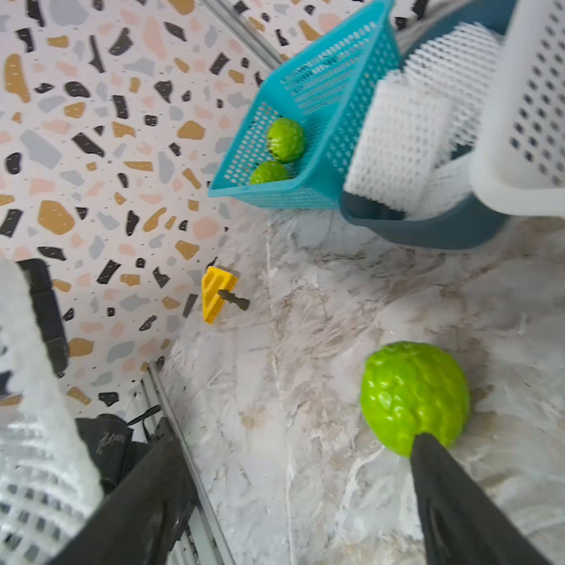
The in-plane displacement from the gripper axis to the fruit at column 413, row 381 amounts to 7.4 centimetres right and 7.7 centimetres down.
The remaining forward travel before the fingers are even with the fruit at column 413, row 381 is 10.1 centimetres.
